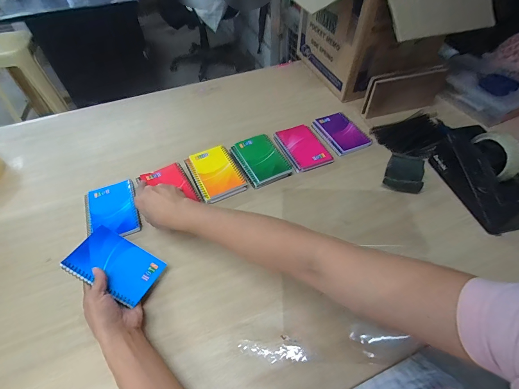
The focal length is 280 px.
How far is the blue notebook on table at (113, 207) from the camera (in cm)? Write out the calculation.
Opposite edges: (124, 180), (124, 236)
Physical size ≈ 10.9 cm
Apparent size = 236 - 180 = 56 px
Depth = focal length · physical size / apparent size = 280 · 10.9 / 56 = 54.5 cm
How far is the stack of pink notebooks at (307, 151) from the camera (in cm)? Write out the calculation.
Opposite edges: (274, 134), (333, 160)
Physical size ≈ 14.9 cm
Apparent size = √((333 - 274)² + (160 - 134)²) = 64 px
Depth = focal length · physical size / apparent size = 280 · 14.9 / 64 = 65.2 cm
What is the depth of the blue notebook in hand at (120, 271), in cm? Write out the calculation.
Opposite edges: (77, 246), (150, 289)
Physical size ≈ 13.5 cm
Apparent size = √((150 - 77)² + (289 - 246)²) = 85 px
Depth = focal length · physical size / apparent size = 280 · 13.5 / 85 = 44.5 cm
